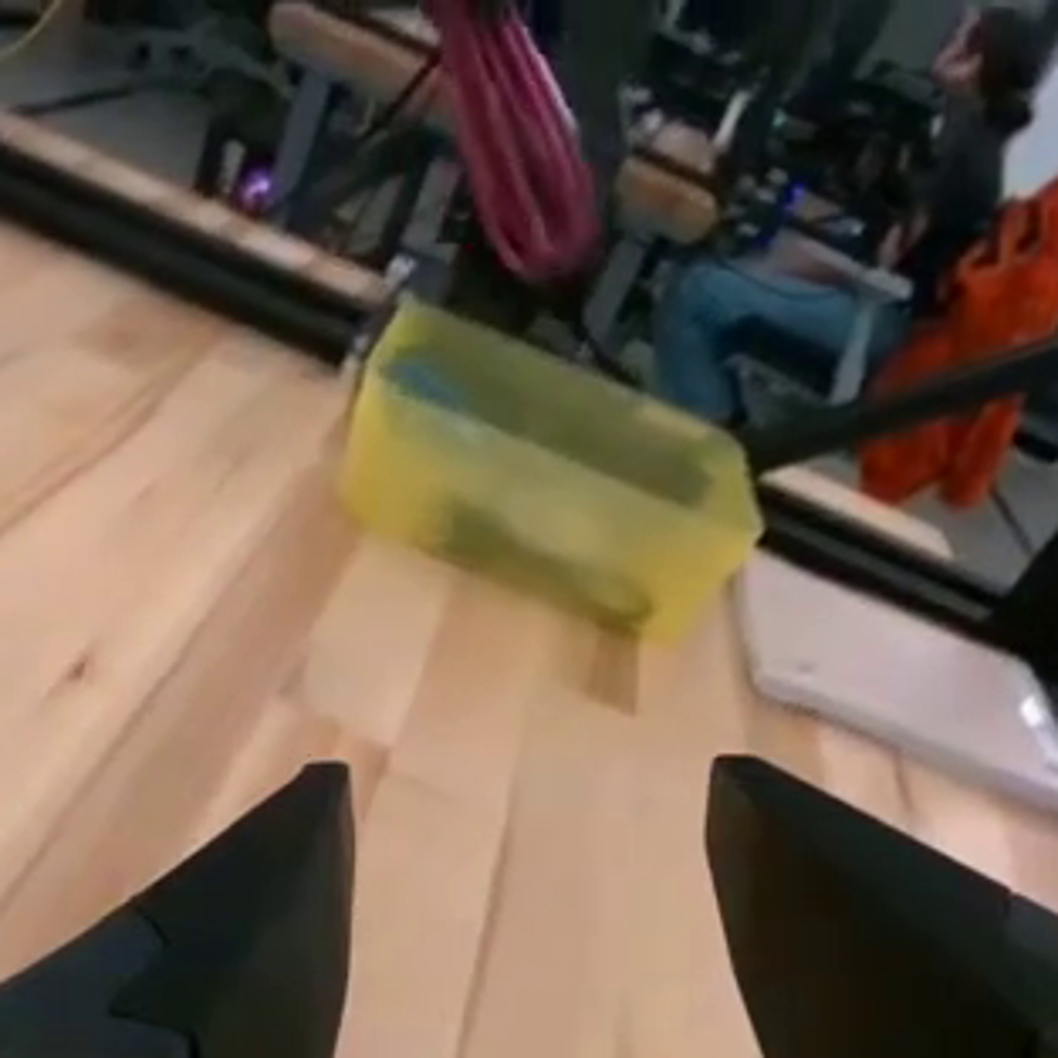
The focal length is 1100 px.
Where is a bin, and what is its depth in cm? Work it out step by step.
Pixel: (552, 485)
Edges: (355, 399), (746, 559)
Apparent size = sqrt((746 - 355)^2 + (559 - 399)^2) = 422 px
Real size: about 18.3 cm
Depth = focal length * real size / apparent size = 1100 * 18.3 / 422 = 47.7 cm
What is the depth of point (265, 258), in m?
0.646
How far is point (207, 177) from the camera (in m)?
2.368
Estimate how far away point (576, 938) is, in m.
0.331
